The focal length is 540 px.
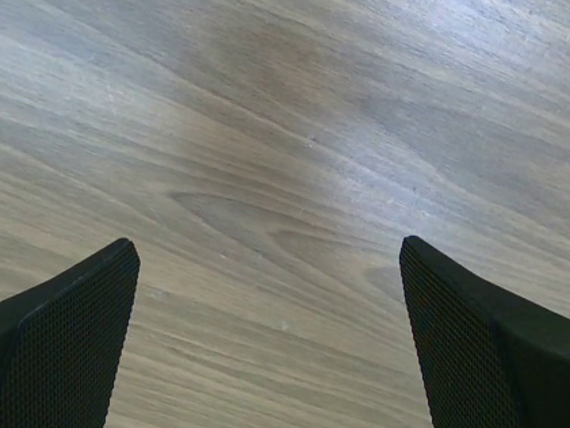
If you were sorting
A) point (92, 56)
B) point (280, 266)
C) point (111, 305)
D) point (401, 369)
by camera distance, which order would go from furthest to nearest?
1. point (401, 369)
2. point (280, 266)
3. point (92, 56)
4. point (111, 305)

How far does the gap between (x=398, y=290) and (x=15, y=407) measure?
0.595 ft

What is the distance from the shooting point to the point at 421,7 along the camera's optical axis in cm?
18.9

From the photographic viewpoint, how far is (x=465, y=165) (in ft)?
0.713

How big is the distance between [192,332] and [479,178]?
14.3 cm

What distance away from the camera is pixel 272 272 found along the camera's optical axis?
234mm

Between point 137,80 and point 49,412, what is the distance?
0.129 metres

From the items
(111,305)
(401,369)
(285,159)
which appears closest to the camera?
(111,305)

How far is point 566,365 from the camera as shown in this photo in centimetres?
6.4

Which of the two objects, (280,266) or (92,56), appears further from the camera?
(280,266)

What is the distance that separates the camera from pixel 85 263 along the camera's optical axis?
127 mm

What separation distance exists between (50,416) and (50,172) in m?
0.132

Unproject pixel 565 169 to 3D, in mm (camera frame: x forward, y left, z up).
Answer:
(220, -116, 18)

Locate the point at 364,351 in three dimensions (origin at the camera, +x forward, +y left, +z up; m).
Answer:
(0.256, -0.038, -0.064)

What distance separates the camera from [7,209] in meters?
0.216

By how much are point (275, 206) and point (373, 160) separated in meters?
0.044

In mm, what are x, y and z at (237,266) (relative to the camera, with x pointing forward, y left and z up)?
(232, 20, -22)

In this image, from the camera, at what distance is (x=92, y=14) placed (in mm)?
184

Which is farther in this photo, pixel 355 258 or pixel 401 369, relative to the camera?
pixel 401 369

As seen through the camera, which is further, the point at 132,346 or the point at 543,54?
the point at 132,346

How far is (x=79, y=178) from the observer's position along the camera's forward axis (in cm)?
21.1

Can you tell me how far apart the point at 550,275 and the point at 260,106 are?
0.499 ft

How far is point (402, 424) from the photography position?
0.912 ft
